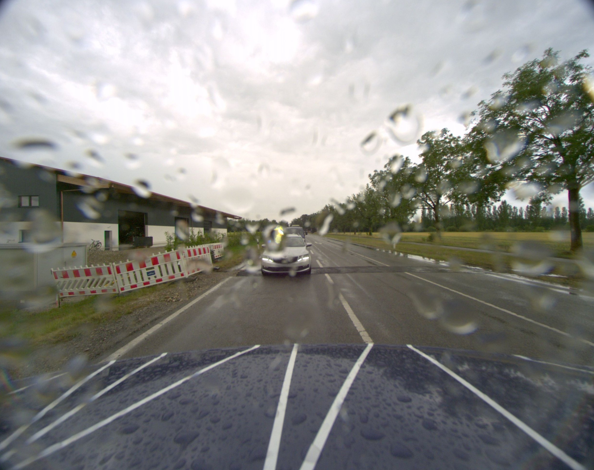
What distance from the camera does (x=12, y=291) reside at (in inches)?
299

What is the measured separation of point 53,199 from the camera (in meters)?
21.9

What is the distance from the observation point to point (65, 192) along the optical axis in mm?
22622

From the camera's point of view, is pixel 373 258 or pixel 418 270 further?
pixel 373 258

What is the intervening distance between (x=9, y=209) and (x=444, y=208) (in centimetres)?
4937

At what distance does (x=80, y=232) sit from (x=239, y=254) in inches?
793

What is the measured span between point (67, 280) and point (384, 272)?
35.2 ft

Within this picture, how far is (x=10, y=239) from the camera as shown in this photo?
21.9 meters

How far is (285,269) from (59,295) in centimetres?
888

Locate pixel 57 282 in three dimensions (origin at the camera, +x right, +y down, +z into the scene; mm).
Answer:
(-7577, 1497, 6997)

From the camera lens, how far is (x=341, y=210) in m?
67.6

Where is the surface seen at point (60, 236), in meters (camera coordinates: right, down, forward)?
(-23.71, 0.14, 22.18)

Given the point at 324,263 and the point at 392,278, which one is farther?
the point at 324,263

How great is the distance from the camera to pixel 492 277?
7.63 meters

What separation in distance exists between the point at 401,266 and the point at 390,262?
143 centimetres

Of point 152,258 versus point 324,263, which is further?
point 152,258

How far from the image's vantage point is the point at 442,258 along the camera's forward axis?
43.8 feet

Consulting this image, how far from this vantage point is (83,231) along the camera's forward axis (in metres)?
24.6

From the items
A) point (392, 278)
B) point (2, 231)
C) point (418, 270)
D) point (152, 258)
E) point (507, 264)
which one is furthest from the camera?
point (2, 231)

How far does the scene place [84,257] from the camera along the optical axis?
9.48 m

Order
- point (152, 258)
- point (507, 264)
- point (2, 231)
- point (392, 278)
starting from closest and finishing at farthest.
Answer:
point (392, 278)
point (507, 264)
point (152, 258)
point (2, 231)

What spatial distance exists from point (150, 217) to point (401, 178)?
37660 millimetres

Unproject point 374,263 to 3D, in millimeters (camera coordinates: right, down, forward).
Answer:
(3859, 1397, 10906)
